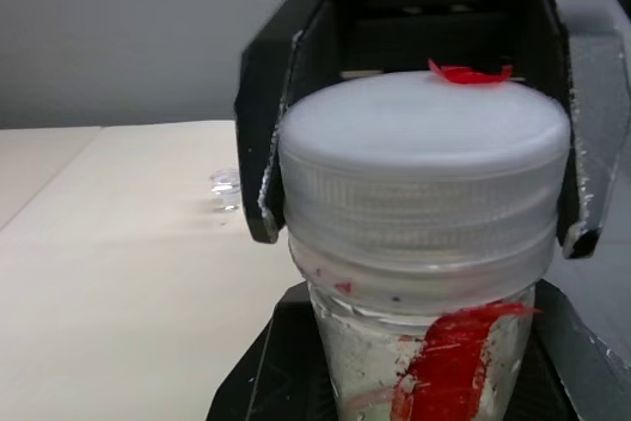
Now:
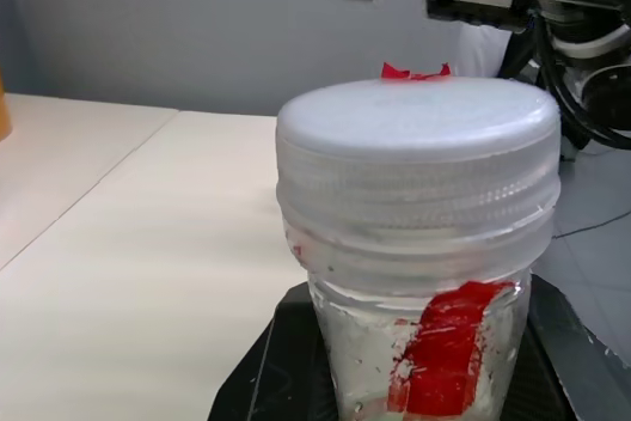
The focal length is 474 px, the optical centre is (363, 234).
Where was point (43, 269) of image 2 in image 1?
out of view
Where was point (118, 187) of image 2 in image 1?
[37, 220]
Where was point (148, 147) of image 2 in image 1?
[69, 172]
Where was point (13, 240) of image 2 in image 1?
out of view
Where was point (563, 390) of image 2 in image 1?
on the gripper
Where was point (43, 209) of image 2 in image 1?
out of view
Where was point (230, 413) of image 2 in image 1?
on the gripper
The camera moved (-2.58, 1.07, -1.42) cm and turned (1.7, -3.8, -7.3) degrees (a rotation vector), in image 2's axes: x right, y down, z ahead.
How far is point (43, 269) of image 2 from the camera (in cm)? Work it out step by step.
Match in image 1: out of view, so can't triangulate
Depth by eye ≈ 34.3 cm
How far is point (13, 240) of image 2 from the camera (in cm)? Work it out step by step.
Match in image 1: out of view, so can't triangulate
Depth by eye ≈ 37.0 cm
